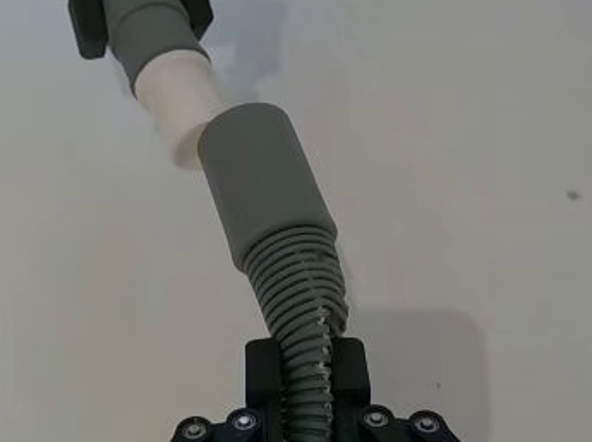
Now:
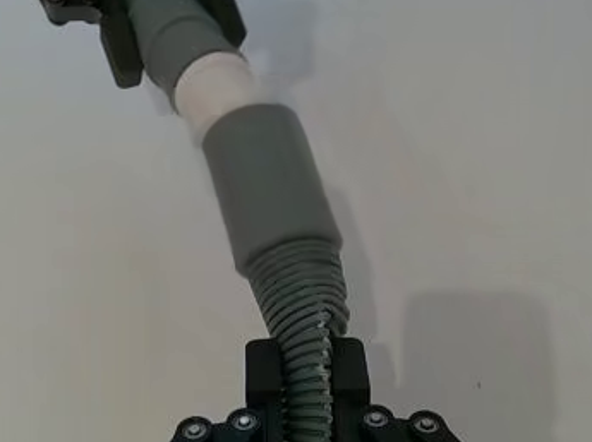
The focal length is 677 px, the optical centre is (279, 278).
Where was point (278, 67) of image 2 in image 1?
[251, 63]
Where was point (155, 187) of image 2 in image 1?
[126, 177]
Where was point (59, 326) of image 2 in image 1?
[27, 313]
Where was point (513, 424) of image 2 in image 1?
[471, 418]
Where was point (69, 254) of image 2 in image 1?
[38, 241]
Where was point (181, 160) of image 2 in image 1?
[152, 151]
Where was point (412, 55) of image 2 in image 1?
[382, 58]
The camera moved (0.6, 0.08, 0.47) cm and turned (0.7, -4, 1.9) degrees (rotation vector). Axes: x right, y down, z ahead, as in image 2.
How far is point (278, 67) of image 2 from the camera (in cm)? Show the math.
Match in image 1: (251, 63)
Lens distortion: small
Without the rotation = (251, 63) rotated by (-0.7, 4, -1.9) degrees = (291, 73)
Parallax in x = 291 - 278 = 13 px
Pixels from centre = 291 - 279 = 12 px
Depth = (focal length × move right - pixels from centre × move ahead) / parallax = (677 × 0.6 - 12 × 0.47) / 13 = (406.2 - 5.64) / 13 = 400.56 / 13 = 30.8 cm
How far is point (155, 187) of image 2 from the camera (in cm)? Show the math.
Match in image 1: (126, 177)
Lens distortion: small
Without the rotation = (126, 177) rotated by (-0.7, 4, -1.9) degrees = (172, 191)
Parallax in x = 172 - 155 = 17 px
Pixels from centre = 172 - 279 = -107 px
Depth = (focal length × move right - pixels from centre × move ahead) / parallax = (677 × 0.6 - (-107) × 0.47) / 17 = (406.2 - (-50.29)) / 17 = 456.49 / 17 = 26.9 cm
